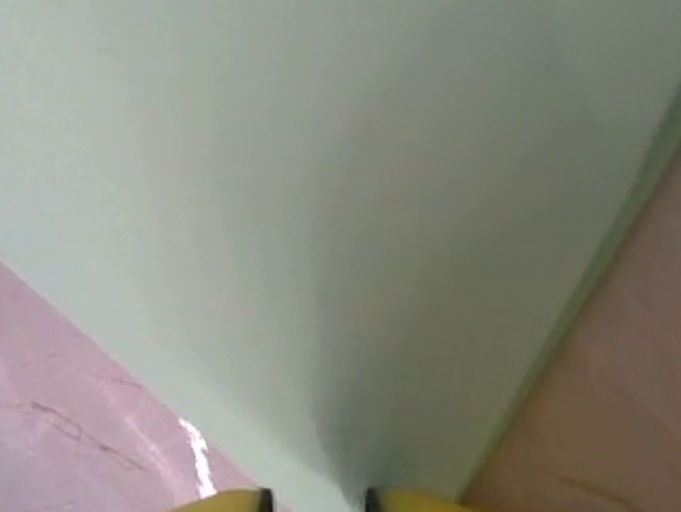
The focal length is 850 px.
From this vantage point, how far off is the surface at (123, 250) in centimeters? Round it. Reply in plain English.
I'd estimate 11 cm.
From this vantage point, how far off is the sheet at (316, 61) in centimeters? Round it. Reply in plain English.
I'd estimate 7 cm.
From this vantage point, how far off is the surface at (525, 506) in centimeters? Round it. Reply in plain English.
I'd estimate 8 cm.
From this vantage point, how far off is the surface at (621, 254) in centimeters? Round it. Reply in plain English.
I'd estimate 7 cm.
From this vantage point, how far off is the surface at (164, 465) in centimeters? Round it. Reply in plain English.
I'd estimate 13 cm.
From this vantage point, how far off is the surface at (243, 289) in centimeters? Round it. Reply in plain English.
I'd estimate 10 cm.
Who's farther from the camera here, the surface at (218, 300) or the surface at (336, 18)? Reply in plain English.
The surface at (218, 300) is further.
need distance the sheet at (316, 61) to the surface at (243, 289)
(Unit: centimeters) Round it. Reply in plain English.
Best guess: 3 cm.
